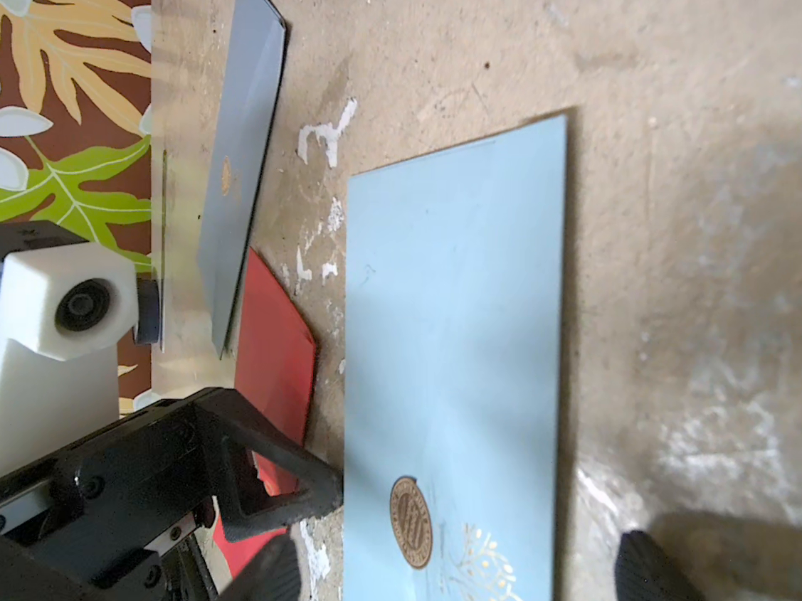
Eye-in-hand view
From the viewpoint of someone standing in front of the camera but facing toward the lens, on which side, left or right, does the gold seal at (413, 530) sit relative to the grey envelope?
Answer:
left
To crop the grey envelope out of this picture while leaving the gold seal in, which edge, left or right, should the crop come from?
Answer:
left
